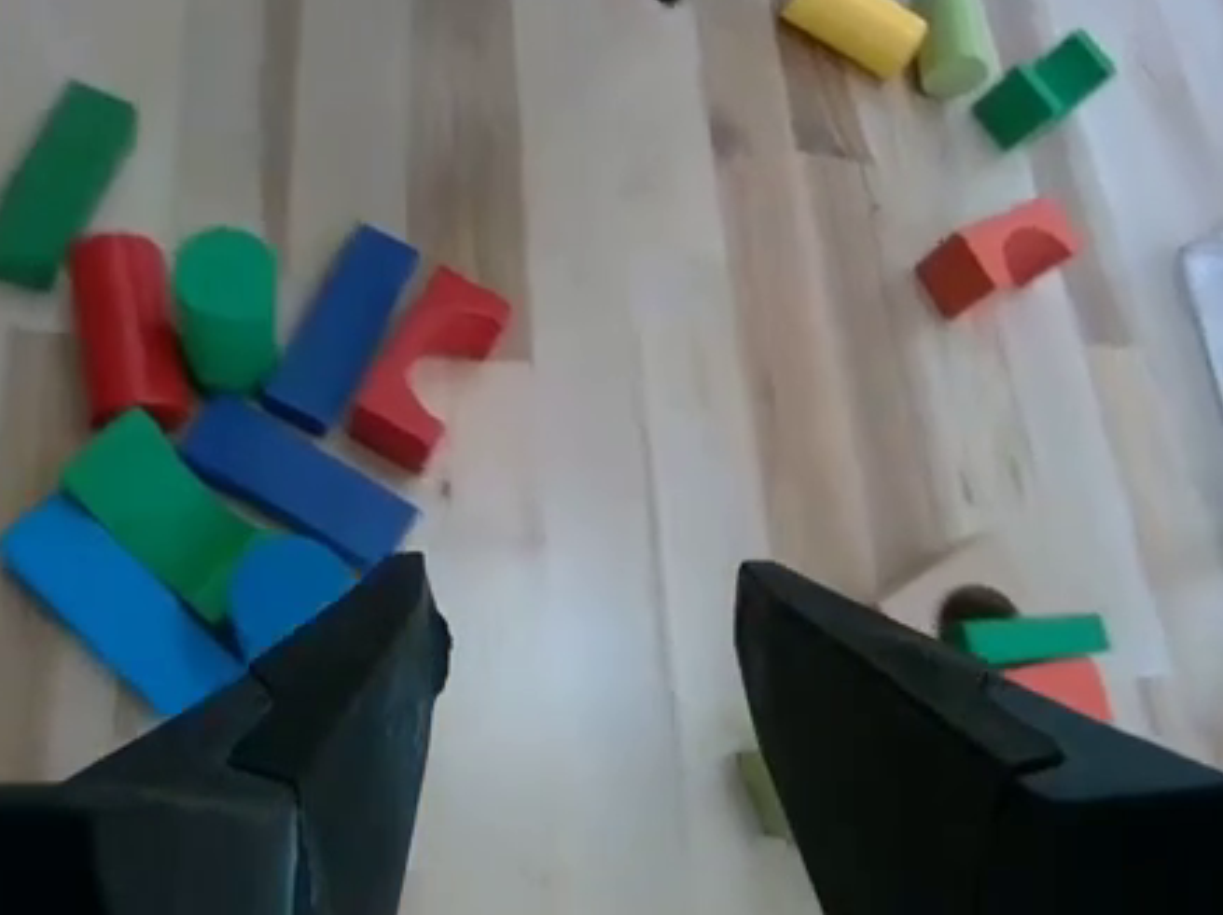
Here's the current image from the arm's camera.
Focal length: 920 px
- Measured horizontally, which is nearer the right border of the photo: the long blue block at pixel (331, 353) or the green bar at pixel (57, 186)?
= the long blue block
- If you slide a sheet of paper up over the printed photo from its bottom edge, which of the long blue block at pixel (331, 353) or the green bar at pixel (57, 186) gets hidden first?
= the long blue block
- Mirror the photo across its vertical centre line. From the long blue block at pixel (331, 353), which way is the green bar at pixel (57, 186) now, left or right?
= right
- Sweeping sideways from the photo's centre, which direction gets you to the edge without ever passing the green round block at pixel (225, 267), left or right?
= right
